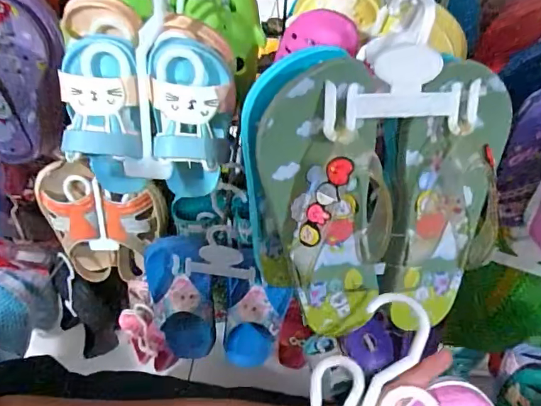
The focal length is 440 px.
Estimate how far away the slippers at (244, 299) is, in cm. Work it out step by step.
Edge pixels: (149, 293), (292, 293)
Physical size ~ 18.1 cm
Apparent size = 292 - 149 = 143 px
Depth = focal length * physical size / apparent size = 440 * 18.1 / 143 = 55.7 cm
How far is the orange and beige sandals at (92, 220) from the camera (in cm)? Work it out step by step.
Edge pixels: (38, 206), (167, 206)
Physical size ~ 18.1 cm
Apparent size = 167 - 38 = 129 px
Depth = focal length * physical size / apparent size = 440 * 18.1 / 129 = 61.7 cm
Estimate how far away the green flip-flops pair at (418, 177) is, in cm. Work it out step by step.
Edge pixels: (338, 57), (338, 336)
Physical size ~ 19.9 cm
Apparent size = 336 - 57 = 279 px
Depth = focal length * physical size / apparent size = 440 * 19.9 / 279 = 31.4 cm
